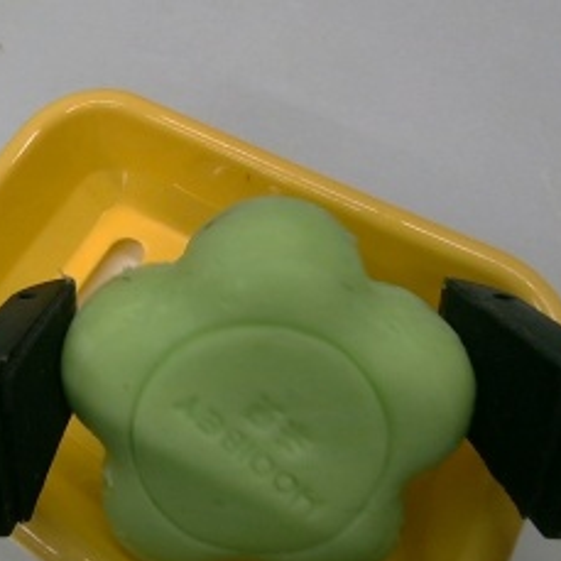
What's the green soap's width in cm?
5.2 centimetres
depth of the green soap
Answer in cm.
6.8 centimetres
